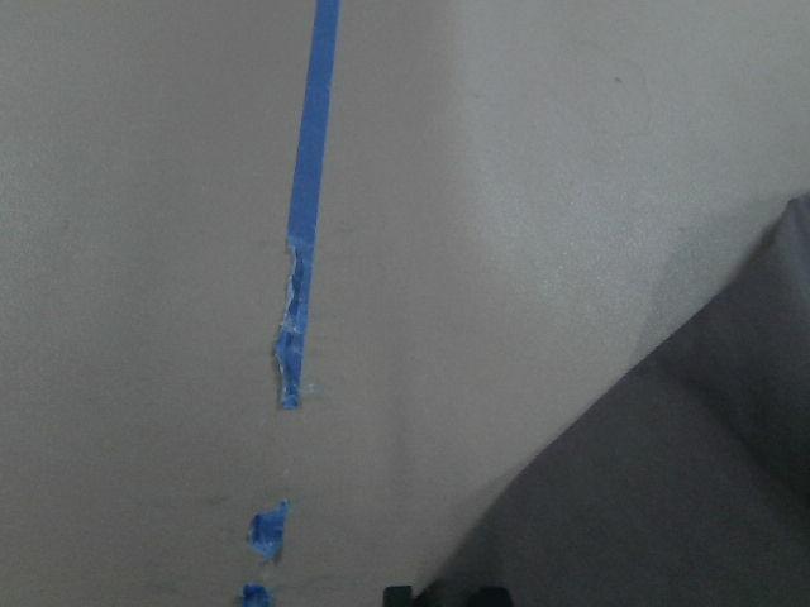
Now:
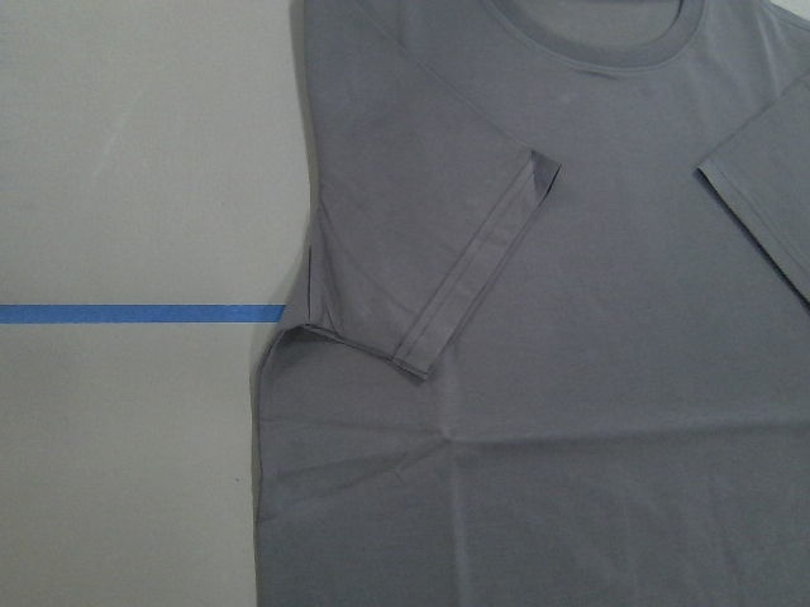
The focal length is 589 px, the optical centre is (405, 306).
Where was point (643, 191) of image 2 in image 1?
out of view
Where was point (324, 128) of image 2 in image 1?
out of view
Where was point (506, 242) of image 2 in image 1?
out of view
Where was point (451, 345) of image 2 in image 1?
out of view
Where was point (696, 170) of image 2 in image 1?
out of view
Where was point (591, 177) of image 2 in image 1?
out of view
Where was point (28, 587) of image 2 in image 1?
out of view
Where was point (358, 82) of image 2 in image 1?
out of view
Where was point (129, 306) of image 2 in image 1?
out of view
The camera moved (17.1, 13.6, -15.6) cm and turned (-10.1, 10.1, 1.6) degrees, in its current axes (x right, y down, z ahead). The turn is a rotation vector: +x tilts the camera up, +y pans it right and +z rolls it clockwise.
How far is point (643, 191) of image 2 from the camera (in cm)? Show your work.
Match in image 1: out of view, so can't triangulate
Depth ≈ 40.4 cm
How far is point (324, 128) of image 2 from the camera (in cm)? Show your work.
Match in image 1: out of view, so can't triangulate
Depth ≈ 36.5 cm
